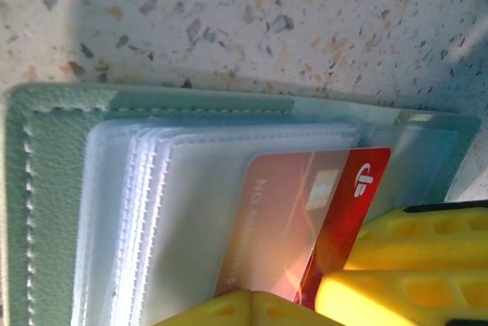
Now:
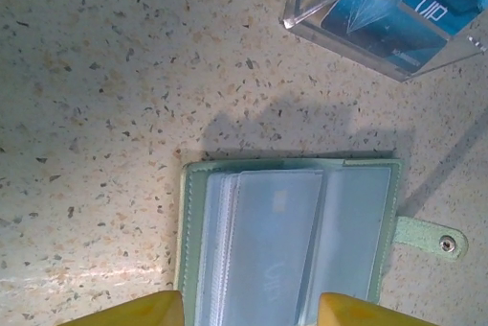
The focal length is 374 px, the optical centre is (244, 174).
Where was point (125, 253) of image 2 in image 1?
out of view
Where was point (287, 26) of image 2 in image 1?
out of view
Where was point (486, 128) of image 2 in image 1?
out of view
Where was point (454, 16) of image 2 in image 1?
out of view
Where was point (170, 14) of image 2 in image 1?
out of view
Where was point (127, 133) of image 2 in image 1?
out of view
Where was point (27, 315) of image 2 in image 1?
out of view
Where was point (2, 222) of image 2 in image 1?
out of view
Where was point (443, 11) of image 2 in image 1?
out of view
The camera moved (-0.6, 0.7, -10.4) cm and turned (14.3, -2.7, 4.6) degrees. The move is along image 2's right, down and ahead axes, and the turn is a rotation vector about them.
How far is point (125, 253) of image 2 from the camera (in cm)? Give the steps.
In image 1: out of view, so can't triangulate
Depth by eye ≈ 15.4 cm
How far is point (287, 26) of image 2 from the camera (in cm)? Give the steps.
In image 1: out of view, so can't triangulate
Depth by eye ≈ 17.5 cm
